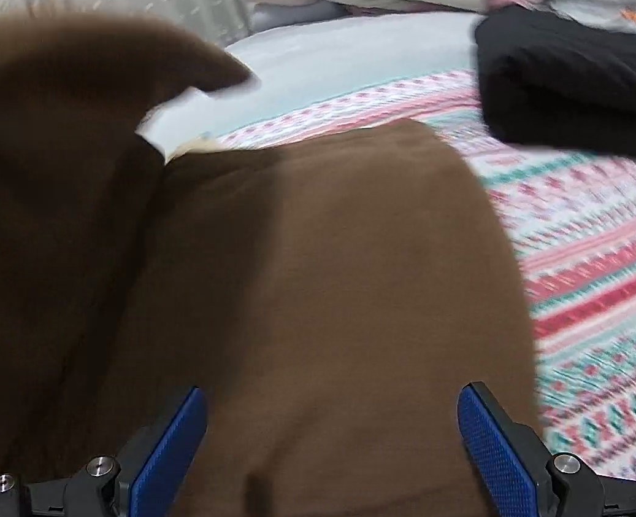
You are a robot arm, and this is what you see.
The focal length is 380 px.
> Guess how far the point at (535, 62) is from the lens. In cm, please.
Somewhere near 27.5 cm.
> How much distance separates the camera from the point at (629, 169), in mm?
263 mm or so.
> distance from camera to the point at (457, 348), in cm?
The depth is 14.6 cm.
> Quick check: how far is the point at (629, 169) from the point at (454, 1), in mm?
Looks like 973 mm.
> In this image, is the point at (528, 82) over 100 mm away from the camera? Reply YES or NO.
YES
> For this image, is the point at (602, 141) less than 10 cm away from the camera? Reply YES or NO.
NO
